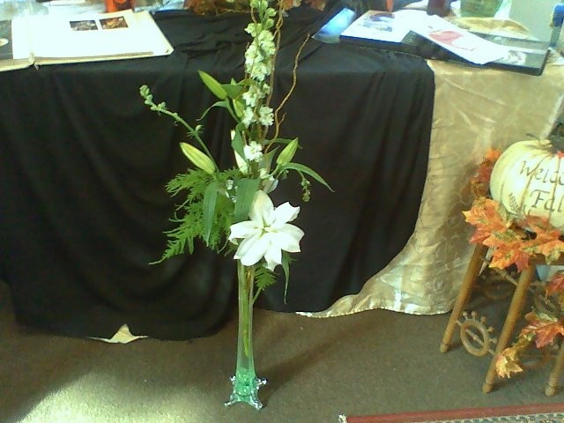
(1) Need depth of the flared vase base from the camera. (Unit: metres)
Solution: 2.38 m.
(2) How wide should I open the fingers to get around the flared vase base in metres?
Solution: 0.11 m.
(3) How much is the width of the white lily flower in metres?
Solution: 0.16 m.
